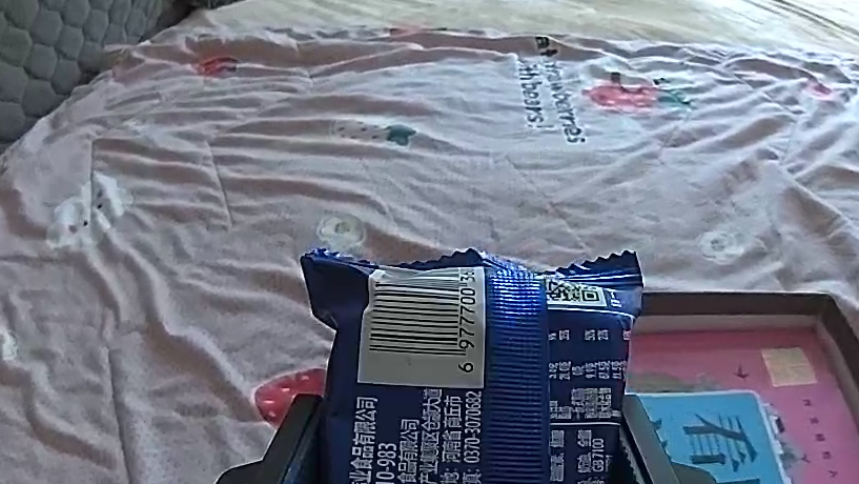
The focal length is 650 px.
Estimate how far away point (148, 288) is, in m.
0.41
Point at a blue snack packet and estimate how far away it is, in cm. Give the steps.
Pixel: (473, 382)
Opposite edges: (324, 430), (617, 436)
Apparent span = √((617 - 324)² + (436 - 430)²) = 293 px
Actual span ≈ 5.0 cm
Depth = focal length × actual span / apparent span = 650 × 5.0 / 293 = 11.1 cm
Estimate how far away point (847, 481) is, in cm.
30.2
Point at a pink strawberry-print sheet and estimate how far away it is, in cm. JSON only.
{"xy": [100, 335], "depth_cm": 37.4}
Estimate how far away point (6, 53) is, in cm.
60.1
